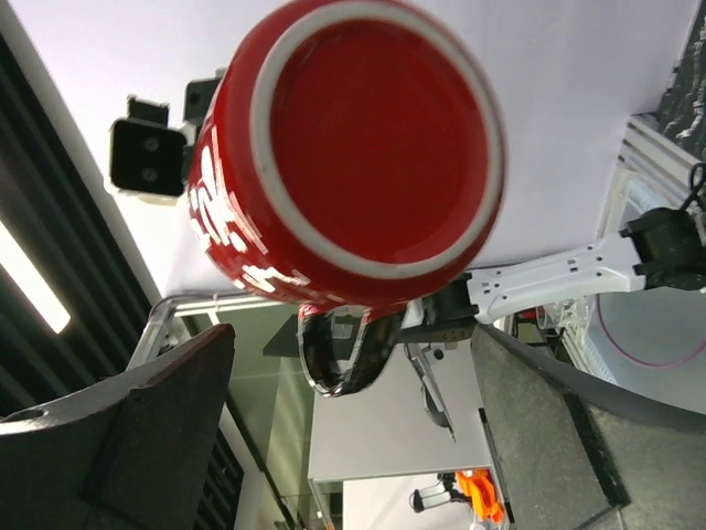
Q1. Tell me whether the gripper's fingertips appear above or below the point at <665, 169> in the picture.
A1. below

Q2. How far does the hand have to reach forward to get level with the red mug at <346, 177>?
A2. 0.6 centimeters

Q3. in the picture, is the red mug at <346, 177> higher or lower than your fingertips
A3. higher

